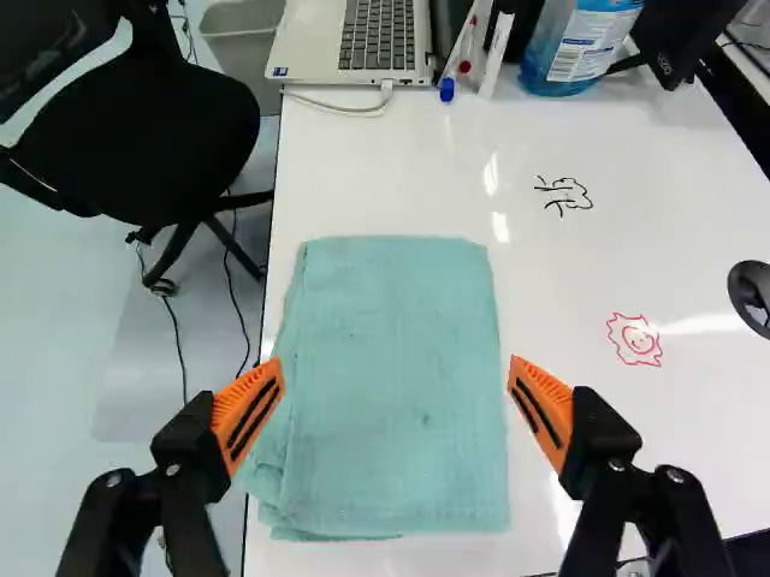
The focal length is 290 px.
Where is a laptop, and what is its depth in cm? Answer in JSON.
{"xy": [342, 53], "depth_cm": 38.8}
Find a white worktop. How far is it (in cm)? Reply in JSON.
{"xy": [552, 290], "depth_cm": 28.0}
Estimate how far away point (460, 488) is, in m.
0.205
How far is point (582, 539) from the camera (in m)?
0.082
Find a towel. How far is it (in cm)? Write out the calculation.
Location: (402, 372)
Endpoints: (359, 235), (373, 539)
Size in pixels = sqrt((373 - 359)^2 + (539 - 235)^2) = 304 px
Actual size ≈ 24.4 cm
Depth = focal length * actual size / size in pixels = 290 * 24.4 / 304 = 23.3 cm
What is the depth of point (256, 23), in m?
1.168
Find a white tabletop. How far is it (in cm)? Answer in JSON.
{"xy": [397, 174], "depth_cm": 33.1}
